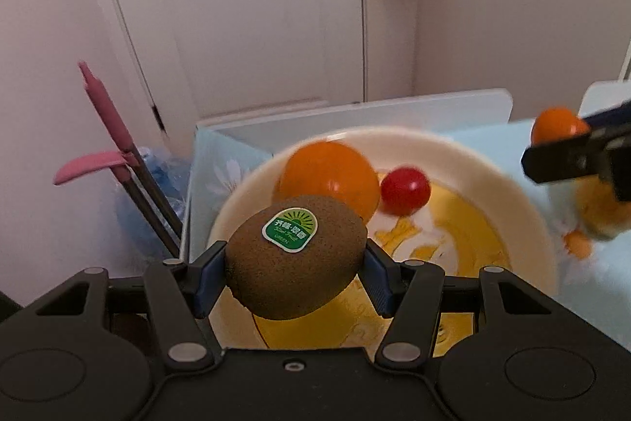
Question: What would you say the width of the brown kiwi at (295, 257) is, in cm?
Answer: 5.6

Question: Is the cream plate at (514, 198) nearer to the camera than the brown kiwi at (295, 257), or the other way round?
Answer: brown kiwi

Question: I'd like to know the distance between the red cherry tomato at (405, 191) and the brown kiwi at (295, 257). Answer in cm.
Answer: 12.0

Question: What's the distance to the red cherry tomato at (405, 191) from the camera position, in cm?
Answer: 22.1

